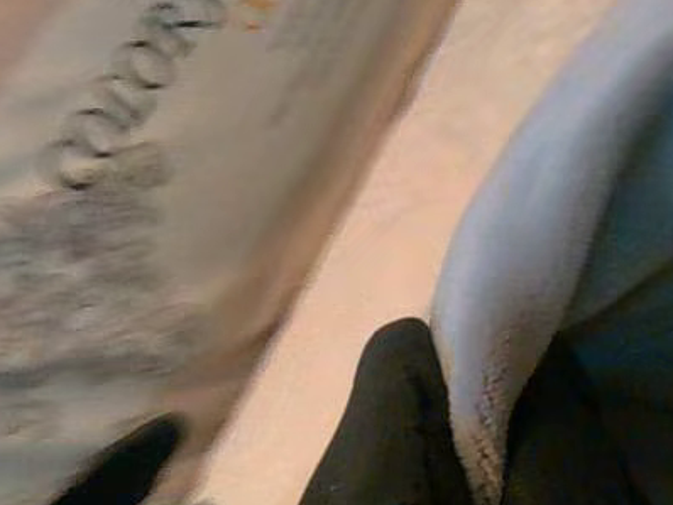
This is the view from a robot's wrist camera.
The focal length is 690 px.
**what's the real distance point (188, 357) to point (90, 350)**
Approx. 100 millimetres.

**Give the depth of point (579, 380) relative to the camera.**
Approx. 66 millimetres.

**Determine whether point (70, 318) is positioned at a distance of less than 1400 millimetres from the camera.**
Yes.

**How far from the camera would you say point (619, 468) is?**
Approx. 60 millimetres.

